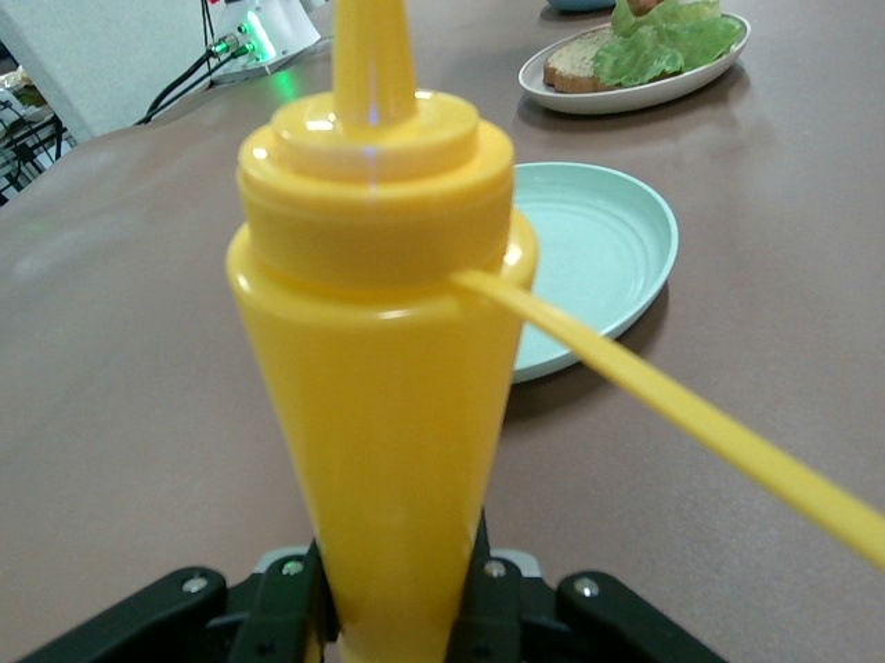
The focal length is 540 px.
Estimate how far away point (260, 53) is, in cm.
99.0
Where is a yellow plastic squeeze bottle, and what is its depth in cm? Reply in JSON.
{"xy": [376, 183], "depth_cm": 6.1}
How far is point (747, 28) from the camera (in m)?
0.441
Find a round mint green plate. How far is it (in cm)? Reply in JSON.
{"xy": [606, 231], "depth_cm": 31.6}
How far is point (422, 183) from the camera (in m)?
0.062
